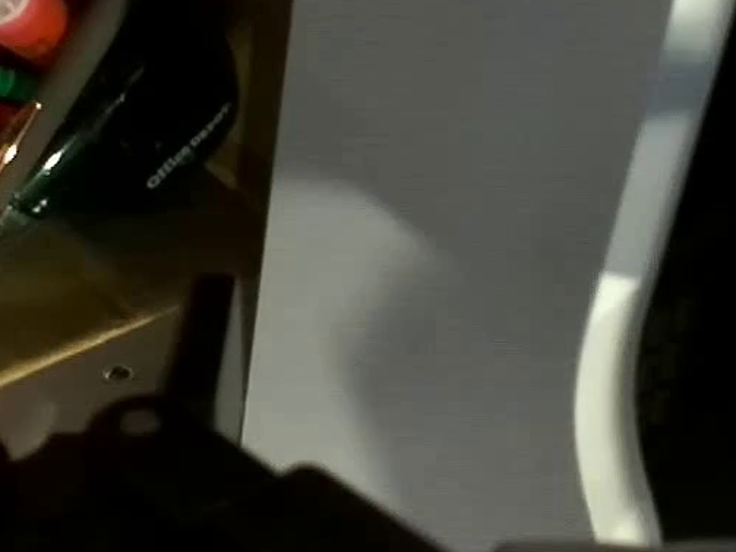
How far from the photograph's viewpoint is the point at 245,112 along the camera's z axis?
28.6 cm

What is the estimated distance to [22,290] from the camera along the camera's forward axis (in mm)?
263

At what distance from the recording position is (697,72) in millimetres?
154

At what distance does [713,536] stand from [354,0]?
0.118m

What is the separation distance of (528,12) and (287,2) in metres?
0.106

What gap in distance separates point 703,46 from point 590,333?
0.159 feet

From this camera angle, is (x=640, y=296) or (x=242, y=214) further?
(x=242, y=214)

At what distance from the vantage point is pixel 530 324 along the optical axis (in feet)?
0.593

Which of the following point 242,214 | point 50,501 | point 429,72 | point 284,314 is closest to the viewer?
point 50,501

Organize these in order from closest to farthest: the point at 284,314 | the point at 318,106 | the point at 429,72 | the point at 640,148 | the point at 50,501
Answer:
the point at 50,501, the point at 640,148, the point at 429,72, the point at 318,106, the point at 284,314

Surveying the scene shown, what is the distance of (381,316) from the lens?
0.209m

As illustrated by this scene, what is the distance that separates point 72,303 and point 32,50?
6.3cm

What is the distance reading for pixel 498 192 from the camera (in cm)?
17.9

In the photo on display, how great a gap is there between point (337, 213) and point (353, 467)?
0.055 meters

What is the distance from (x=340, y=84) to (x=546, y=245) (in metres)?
0.054

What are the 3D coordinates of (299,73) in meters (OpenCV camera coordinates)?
(-0.014, -0.040, 0.209)

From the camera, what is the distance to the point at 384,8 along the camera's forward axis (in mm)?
189

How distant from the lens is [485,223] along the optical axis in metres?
0.183

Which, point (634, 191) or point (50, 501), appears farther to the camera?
point (634, 191)

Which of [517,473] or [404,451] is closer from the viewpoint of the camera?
[517,473]

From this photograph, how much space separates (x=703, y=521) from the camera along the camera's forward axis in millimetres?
204

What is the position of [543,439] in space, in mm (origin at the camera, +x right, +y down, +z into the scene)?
(29, 27, 186)

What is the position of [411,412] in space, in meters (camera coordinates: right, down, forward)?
(0.008, 0.026, 0.209)
